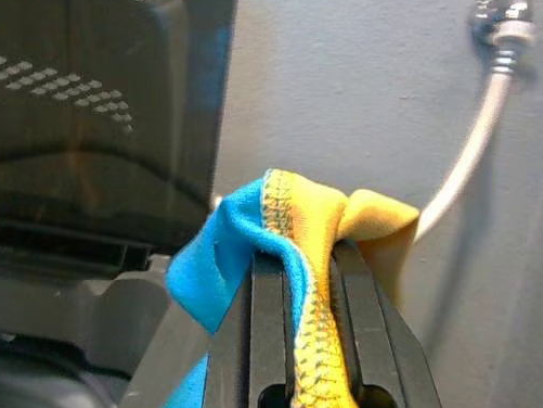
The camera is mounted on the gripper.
<question>Between the spot at pixel (370, 26) and the spot at pixel (299, 246), what's closest to the camera?</question>
<answer>the spot at pixel (299, 246)</answer>
<question>what depth is the spot at pixel (215, 69) at
I need it in centimeters. No need to be exact.</question>
<answer>about 35 centimeters</answer>
<question>So how far away from us is the spot at pixel (521, 212) in this picture in centimeters? No need to be exact.</question>
<answer>about 54 centimeters</answer>
<question>Which one is deeper in the image, the spot at pixel (128, 9) or the spot at pixel (476, 345)?</question>
<answer>the spot at pixel (476, 345)</answer>
<question>Say the depth of the spot at pixel (464, 228). I need it in centimeters. No need to be exact.</question>
<answer>about 54 centimeters</answer>
<question>If I drew a straight line from the spot at pixel (299, 246) to the spot at pixel (215, 69), how long would it be in centimeters? No need to be exact.</question>
<answer>about 29 centimeters</answer>
<question>How distant is the spot at pixel (464, 228) from the spot at pixel (370, 26) in centimeters? No need to be exact.</question>
<answer>about 27 centimeters</answer>
